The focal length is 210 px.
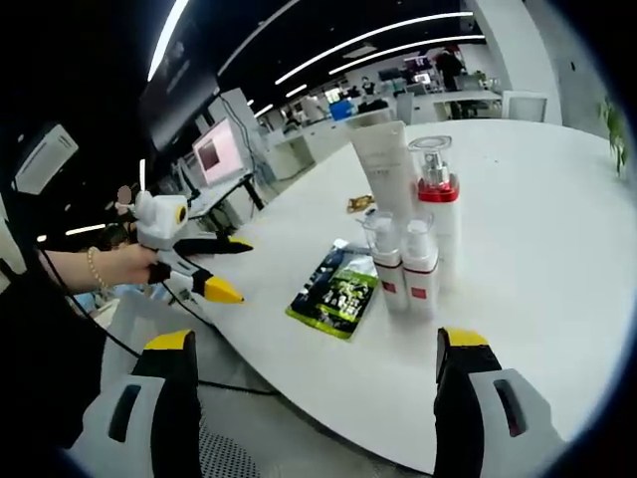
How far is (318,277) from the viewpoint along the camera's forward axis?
0.33 meters

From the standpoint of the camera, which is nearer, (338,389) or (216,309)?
(338,389)

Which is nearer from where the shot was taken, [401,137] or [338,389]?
[401,137]

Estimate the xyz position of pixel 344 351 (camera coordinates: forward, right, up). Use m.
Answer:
(0.212, 0.033, -0.124)

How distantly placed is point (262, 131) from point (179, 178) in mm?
3153

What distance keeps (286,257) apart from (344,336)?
0.744ft

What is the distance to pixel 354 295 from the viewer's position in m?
0.27

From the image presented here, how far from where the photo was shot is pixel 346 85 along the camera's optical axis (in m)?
4.22

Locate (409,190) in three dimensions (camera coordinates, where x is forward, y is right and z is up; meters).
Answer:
(0.178, 0.088, 0.046)

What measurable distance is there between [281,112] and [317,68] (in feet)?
4.97

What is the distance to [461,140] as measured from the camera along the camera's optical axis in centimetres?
52.3

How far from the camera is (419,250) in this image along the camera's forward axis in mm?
148

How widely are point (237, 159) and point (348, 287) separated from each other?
2.173 ft

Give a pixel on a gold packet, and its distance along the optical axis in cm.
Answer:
[360,203], 45.8 cm

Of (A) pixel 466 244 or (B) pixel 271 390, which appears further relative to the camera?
(A) pixel 466 244

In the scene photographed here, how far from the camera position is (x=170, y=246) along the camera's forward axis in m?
0.24

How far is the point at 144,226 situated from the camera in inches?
8.55

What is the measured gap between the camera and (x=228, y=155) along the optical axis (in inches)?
28.81

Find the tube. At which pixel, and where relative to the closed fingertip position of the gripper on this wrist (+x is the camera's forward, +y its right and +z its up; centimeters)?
(383,174), offset (5.8, 5.4, 11.7)
